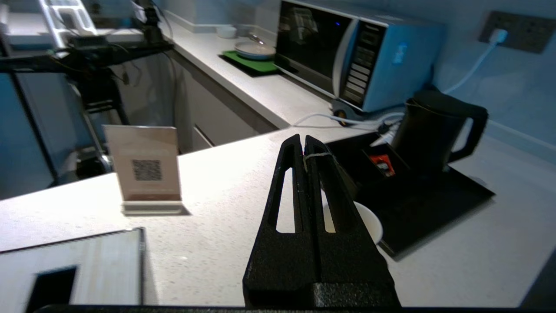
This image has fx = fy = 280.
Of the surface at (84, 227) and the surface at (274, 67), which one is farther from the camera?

The surface at (274, 67)

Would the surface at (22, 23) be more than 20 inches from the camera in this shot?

Yes

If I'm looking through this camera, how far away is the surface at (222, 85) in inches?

43.7 inches

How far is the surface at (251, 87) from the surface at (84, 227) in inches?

28.2 inches

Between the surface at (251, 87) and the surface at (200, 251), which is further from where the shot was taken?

The surface at (251, 87)

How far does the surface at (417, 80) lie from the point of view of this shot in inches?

38.6 inches

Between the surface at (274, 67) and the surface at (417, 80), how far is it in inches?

21.6 inches

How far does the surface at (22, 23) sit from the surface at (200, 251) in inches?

63.9 inches

